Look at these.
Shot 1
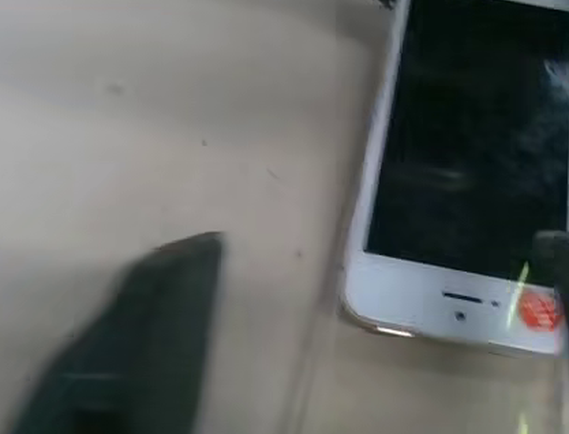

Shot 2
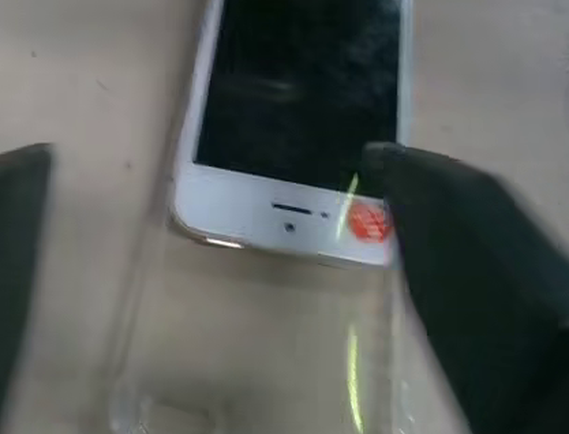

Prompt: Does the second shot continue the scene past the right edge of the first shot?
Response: yes

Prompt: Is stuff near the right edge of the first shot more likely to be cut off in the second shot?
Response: no

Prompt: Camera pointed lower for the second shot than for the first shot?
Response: yes

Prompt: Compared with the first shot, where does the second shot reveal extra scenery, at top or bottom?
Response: bottom

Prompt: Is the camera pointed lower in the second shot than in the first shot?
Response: yes

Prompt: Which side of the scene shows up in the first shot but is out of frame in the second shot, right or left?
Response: left

